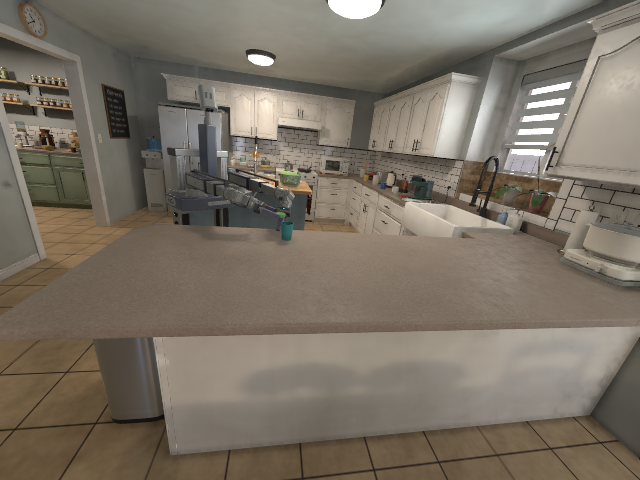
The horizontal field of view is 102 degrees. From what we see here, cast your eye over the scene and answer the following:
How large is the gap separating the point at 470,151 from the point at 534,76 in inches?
30.45

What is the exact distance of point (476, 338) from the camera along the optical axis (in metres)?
1.244

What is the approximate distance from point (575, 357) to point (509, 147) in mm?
2083

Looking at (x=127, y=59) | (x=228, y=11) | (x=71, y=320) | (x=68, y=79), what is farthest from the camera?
(x=127, y=59)

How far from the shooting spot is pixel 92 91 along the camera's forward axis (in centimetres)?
338.9

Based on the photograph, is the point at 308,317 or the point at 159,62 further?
the point at 159,62

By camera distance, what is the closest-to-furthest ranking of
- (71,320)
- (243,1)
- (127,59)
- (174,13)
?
(71,320)
(243,1)
(174,13)
(127,59)

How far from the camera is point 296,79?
4.591 m

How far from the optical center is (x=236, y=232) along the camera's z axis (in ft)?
4.736

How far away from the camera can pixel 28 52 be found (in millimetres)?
4007

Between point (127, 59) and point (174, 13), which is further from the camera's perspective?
point (127, 59)

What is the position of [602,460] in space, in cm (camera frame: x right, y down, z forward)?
(150.3, 117.3, 138.8)

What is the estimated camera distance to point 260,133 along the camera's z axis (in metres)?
4.606

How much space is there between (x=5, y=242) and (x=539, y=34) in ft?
16.018

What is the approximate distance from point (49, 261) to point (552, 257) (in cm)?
438.5

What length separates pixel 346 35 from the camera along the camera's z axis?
2568mm

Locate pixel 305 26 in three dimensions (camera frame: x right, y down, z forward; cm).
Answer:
(-13.7, -201.8, 246.6)

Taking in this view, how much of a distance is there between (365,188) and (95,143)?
3.788 meters

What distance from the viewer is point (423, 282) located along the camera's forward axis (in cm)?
110.2

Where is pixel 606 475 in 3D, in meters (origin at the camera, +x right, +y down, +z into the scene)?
(1.450, 1.192, 1.321)

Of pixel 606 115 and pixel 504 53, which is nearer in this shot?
pixel 606 115

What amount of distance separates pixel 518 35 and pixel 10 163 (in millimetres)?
4623

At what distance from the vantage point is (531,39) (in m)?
2.126
